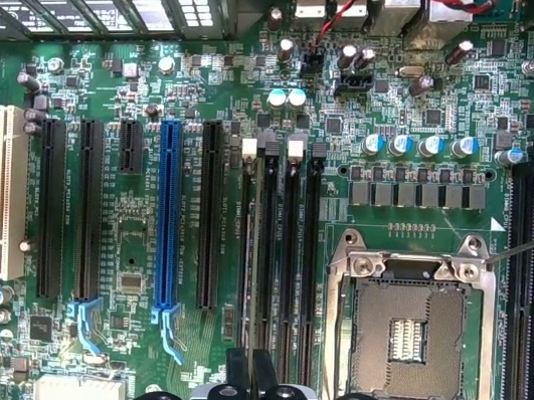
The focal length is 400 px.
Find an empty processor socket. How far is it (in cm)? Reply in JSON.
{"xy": [407, 334], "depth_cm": 18.6}
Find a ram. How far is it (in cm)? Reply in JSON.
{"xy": [249, 266], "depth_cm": 19.3}
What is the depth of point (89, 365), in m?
0.203
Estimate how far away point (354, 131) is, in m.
0.190
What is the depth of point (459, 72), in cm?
18.5
